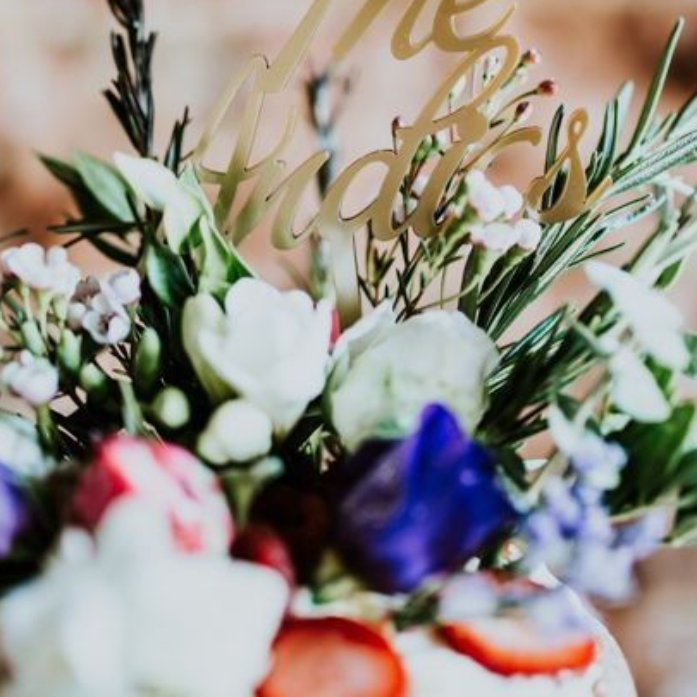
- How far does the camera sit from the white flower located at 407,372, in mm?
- 417 millimetres
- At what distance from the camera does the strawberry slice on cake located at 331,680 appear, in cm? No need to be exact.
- 40 centimetres
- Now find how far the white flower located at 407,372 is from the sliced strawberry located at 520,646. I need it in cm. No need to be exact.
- 7 centimetres
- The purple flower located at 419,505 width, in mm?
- 36 millimetres
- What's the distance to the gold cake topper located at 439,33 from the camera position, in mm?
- 447 millimetres
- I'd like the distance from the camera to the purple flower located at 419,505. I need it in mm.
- 389 millimetres
